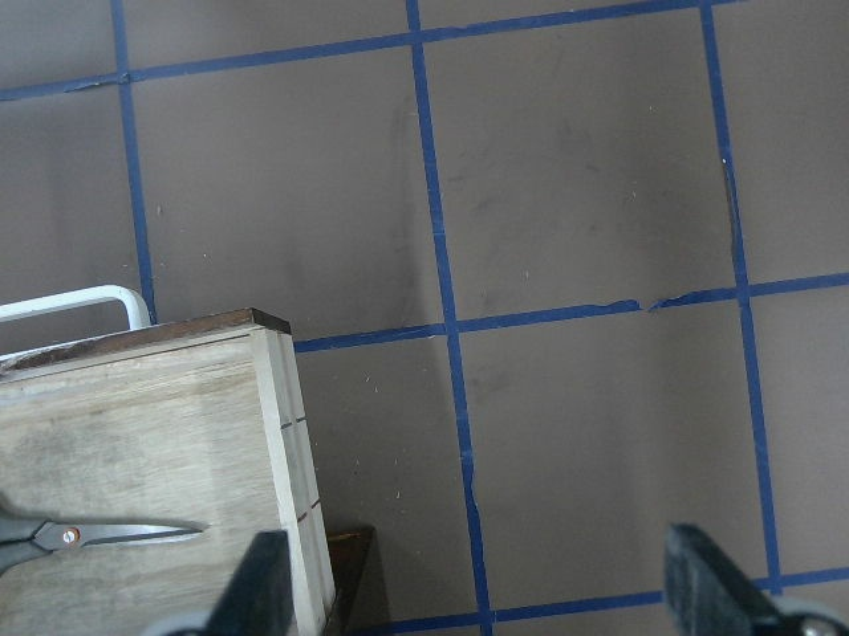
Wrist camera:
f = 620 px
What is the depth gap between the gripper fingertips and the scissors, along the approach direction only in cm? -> 21.0 cm
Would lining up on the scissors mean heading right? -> nope
